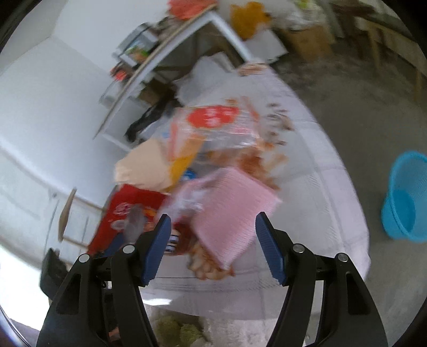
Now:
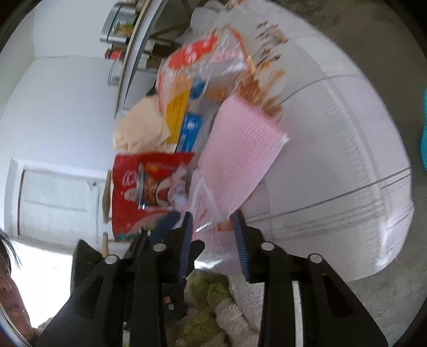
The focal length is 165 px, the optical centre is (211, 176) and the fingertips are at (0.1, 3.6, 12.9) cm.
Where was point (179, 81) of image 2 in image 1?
[195, 139]
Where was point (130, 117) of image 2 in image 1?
[138, 155]
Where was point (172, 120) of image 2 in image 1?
[175, 172]
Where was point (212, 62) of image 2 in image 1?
[231, 133]
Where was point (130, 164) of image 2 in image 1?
[127, 197]
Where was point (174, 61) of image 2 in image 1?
[193, 117]
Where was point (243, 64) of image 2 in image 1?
[253, 142]
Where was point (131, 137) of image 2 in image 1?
[138, 177]
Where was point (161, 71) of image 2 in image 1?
[178, 122]
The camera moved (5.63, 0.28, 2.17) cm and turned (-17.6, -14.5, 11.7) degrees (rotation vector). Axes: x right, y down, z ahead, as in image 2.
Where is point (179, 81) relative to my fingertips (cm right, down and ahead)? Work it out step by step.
Match in image 1: (195, 139)
Lens distortion: too large to triangulate
Depth by eye ~ 17.6 cm
Right of the camera ~ -4.0 cm
Down from the camera ~ -11.7 cm
From the fingertips = (right, down, depth) - fingertips = (-4.0, -11.7, 17.6) - (0.1, 3.6, 12.9) = (-4.1, -15.3, 4.7) cm
Would the fingertips close on that exact spot? no
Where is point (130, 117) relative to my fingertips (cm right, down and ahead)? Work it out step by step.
Match in image 1: (138, 155)
Lens distortion: too large to triangulate
Depth by eye ~ 21.2 cm
Right of the camera ~ -12.0 cm
Down from the camera ~ -8.8 cm
From the fingertips = (right, down, depth) - fingertips = (-12.0, -8.8, 21.2) - (0.1, 3.6, 12.9) = (-12.1, -12.4, 8.3) cm
Would the fingertips close on that exact spot? no
